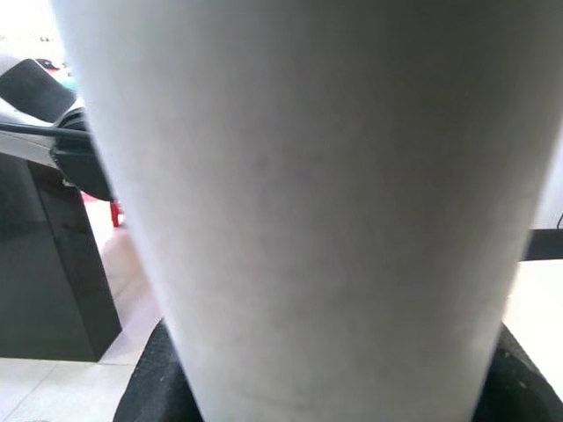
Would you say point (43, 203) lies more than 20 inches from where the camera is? yes
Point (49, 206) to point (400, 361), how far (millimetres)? About 995 millimetres.
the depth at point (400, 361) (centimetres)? 5.6 centimetres from the camera.
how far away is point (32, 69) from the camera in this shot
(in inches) Close to 10.4 inches.
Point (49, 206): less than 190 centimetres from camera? yes
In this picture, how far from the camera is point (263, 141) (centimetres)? Approximately 4.6 centimetres.
